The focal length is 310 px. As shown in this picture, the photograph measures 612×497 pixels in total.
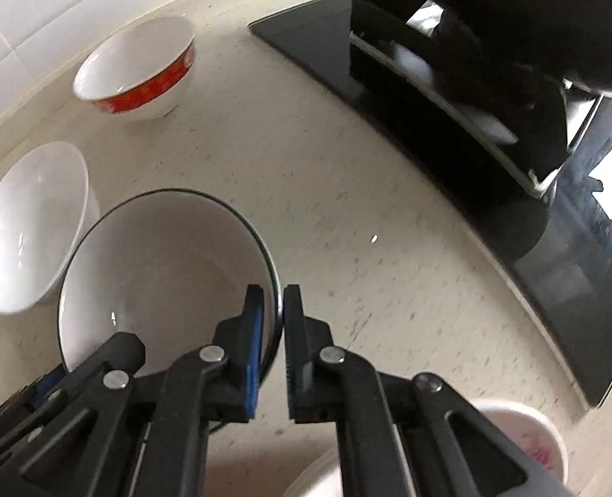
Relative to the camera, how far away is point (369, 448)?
2.06 inches

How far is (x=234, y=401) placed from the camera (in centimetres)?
6.7

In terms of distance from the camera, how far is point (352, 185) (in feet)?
0.63

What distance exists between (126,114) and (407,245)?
213 mm

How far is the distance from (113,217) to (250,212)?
0.275 ft

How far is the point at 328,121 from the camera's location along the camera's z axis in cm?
21.1

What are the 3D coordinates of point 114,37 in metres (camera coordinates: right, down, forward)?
(-0.166, -0.185, 0.190)

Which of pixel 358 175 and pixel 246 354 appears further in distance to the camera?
pixel 358 175

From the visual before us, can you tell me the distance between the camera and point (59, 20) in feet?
0.58

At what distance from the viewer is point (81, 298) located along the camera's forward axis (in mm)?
119

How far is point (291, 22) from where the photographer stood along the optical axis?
0.25 meters

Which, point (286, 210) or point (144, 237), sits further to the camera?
point (286, 210)

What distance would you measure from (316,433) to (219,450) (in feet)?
0.18

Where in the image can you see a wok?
(550,0)

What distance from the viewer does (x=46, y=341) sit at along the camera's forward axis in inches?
6.44

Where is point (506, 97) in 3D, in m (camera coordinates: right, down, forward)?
(0.131, -0.091, 0.153)

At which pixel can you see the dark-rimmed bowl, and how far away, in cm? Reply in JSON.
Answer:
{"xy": [164, 274], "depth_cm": 15.1}

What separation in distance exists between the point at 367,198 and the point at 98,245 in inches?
6.03

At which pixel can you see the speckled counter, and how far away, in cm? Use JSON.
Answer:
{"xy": [372, 183], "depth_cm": 19.2}

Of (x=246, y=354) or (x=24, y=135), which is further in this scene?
(x=24, y=135)
